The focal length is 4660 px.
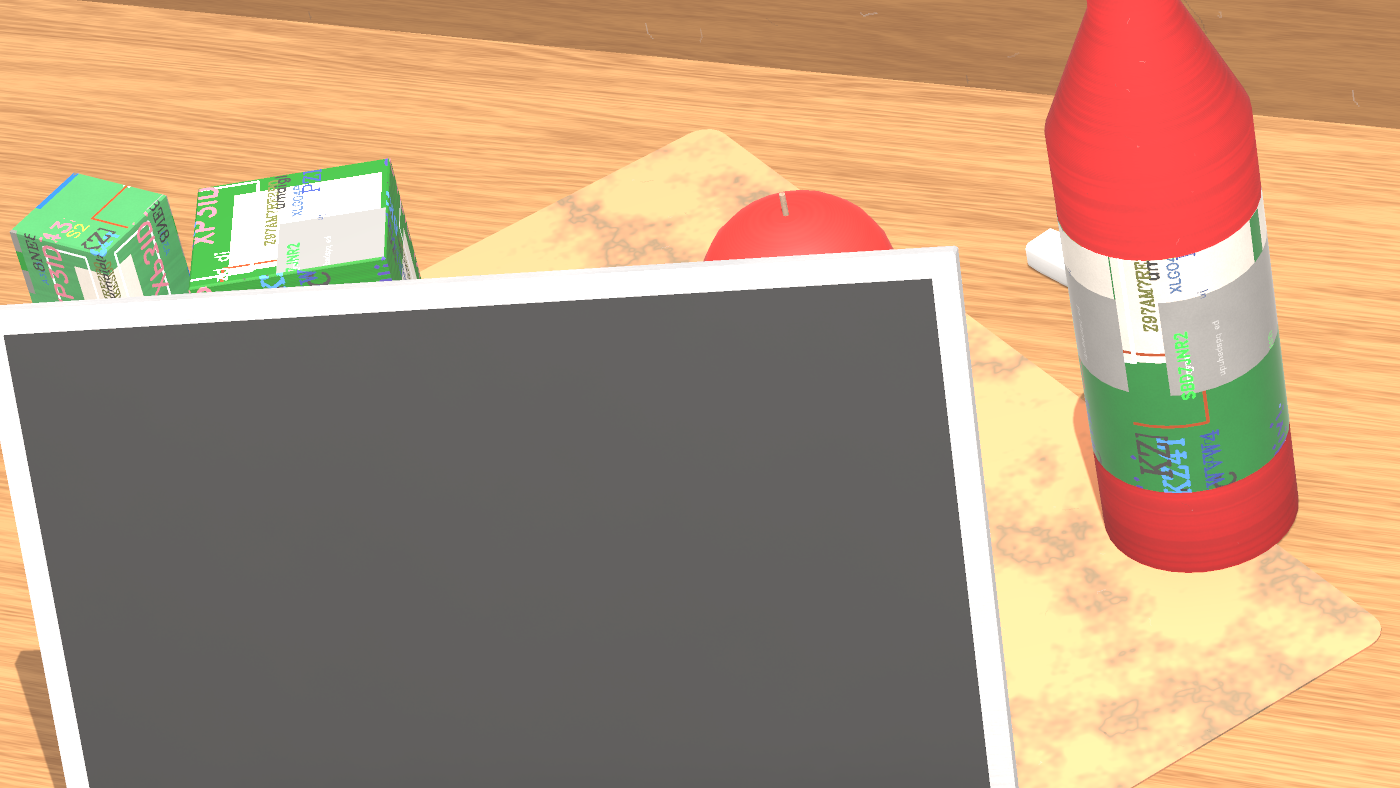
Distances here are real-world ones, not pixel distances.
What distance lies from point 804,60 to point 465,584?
80.6 centimetres

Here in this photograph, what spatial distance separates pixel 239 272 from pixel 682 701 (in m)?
0.234

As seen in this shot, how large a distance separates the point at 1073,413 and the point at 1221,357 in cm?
15.7

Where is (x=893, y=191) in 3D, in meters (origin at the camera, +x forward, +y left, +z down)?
(2.019, -0.084, -0.088)

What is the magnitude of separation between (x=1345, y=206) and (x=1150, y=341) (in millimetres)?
265

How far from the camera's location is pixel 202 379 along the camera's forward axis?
65.64 inches

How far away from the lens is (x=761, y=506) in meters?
1.648

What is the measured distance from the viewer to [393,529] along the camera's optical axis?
5.500 ft

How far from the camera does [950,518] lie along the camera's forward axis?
5.373 ft

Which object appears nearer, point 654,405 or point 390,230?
point 654,405

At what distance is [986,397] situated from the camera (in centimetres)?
189.3

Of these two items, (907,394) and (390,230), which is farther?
(390,230)

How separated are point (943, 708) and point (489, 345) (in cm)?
20.8

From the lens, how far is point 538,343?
1.640 m

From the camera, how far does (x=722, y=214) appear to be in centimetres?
202.6

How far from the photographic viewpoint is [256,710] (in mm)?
1713

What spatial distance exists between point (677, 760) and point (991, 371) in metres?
0.287

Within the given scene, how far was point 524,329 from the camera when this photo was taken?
1639mm

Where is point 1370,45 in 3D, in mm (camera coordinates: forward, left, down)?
(2285, -328, -171)

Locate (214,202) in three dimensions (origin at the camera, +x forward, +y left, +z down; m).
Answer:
(1.776, 0.185, -0.073)
